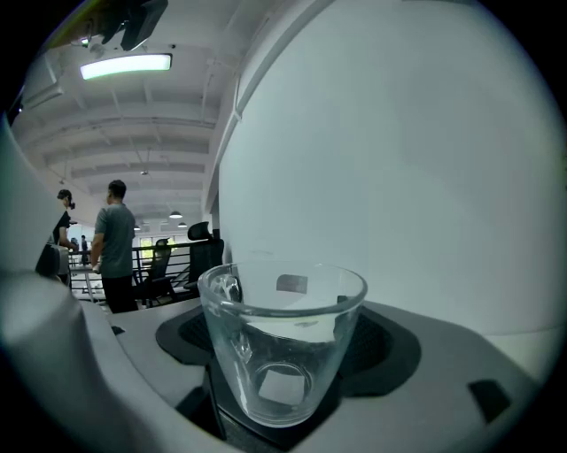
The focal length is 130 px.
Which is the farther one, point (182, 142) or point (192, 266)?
point (182, 142)

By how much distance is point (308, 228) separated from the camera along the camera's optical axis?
0.424 metres

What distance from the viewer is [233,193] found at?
1.122m

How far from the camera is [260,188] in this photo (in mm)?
685

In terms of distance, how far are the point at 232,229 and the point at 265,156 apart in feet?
2.499

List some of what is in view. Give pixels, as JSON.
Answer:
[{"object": "clear glass cup", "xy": [282, 372]}]

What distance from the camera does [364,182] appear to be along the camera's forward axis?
271 millimetres

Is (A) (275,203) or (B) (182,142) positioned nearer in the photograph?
(A) (275,203)

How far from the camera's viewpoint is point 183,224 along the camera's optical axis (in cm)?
601.1

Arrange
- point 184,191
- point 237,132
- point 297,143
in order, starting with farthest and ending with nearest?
point 184,191 → point 237,132 → point 297,143

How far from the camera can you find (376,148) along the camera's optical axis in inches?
9.32

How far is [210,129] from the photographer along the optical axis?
2196 mm

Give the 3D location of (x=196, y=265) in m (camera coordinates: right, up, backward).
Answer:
(-0.871, -0.380, -1.149)

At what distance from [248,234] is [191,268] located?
0.842 m

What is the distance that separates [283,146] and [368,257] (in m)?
0.518

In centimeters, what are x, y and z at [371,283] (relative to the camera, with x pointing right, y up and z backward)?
(20.0, -12.9, -26.2)

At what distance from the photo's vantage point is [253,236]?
0.777 meters

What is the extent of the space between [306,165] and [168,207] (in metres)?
7.234
